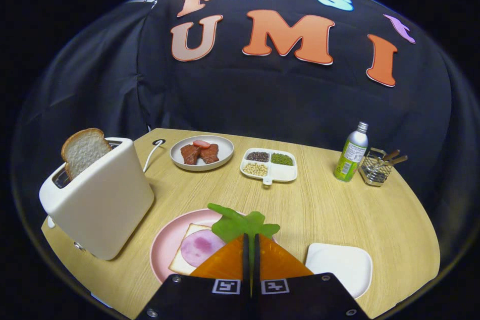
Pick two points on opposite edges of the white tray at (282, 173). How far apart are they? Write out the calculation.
Actual size ≈ 16.1 cm
Edges: (240, 163), (297, 171)
Apparent size = √((297 - 240)² + (171 - 163)²) = 58 px
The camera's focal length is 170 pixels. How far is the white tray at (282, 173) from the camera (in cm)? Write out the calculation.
Distance = focal length · actual size / apparent size = 170 · 16.1 / 58 = 47.2 cm
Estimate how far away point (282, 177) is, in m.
0.423
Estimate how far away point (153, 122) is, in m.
0.838
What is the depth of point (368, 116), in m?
0.556
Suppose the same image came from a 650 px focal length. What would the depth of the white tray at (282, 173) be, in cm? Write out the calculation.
Distance = focal length · actual size / apparent size = 650 · 16.1 / 58 = 180.4 cm
